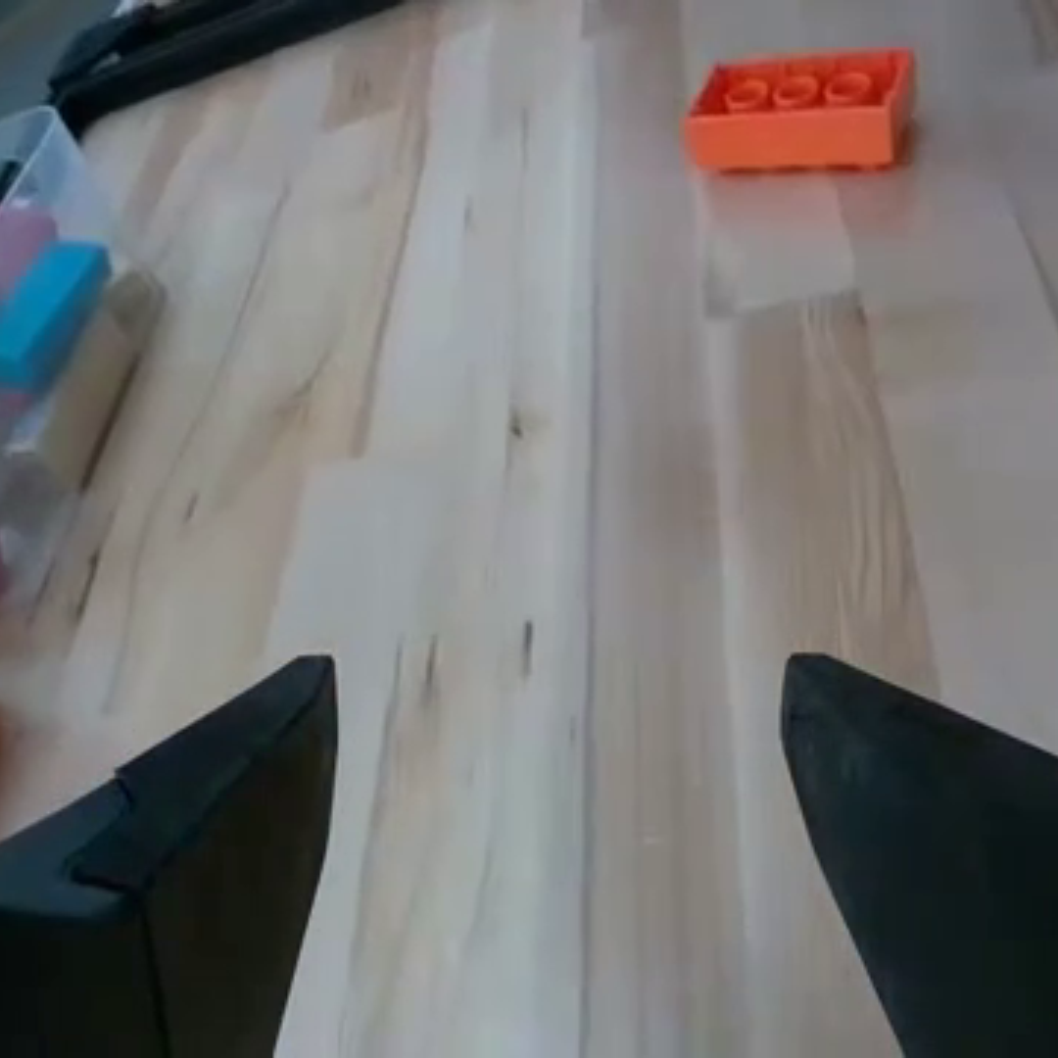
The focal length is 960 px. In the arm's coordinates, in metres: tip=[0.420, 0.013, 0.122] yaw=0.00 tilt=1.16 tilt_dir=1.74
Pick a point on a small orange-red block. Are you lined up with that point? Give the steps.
Small orange-red block: at (792, 113)
Where the gripper would land if it went straight down: (734, 1003)
Offset right in the picture ≈ 0.075 m
Offset up in the picture ≈ 0.239 m
Picture right, in the arm's axes = (cos(yaw), sin(yaw)) = (cos(0.00), sin(0.00)) = (1.000, 0.000)
Picture up, in the arm's axes = (-sin(yaw), cos(yaw)) = (0.000, 1.000)
Move = offset right × picture right + offset up × picture up = 0.075 × (1.000, 0.000) + 0.239 × (0.000, 1.000) = (0.075, 0.239) m
Target = tip + move = (0.420, 0.013) + (0.075, 0.239) = (0.495, 0.252) m
Distance to move = √(0.075² + 0.239²) = 0.250 m
Lined up (within 0.02 m)? 0.250 ≥ 0.02, so no
